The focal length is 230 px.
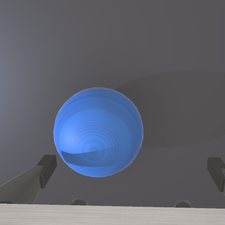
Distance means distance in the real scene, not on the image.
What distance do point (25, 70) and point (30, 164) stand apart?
0.250 feet

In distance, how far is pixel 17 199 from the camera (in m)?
0.09

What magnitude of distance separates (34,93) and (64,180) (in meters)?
0.07

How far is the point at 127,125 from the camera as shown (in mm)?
126

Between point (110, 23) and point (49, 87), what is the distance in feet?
0.21

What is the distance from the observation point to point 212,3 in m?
0.15

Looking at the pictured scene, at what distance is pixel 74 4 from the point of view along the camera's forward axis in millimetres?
155

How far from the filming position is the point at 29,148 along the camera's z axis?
0.19 m

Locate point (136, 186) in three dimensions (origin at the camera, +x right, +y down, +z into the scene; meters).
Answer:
(0.020, 0.062, 0.190)

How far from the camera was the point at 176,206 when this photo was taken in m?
0.07

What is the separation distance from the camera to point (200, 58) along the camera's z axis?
15.9 centimetres

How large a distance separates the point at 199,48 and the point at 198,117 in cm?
5.0

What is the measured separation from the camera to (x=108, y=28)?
15.8 cm

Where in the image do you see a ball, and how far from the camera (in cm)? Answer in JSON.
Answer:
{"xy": [98, 132], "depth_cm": 12.0}

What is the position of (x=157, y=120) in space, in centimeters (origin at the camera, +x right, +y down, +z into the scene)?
(3.5, 0.6, 17.3)
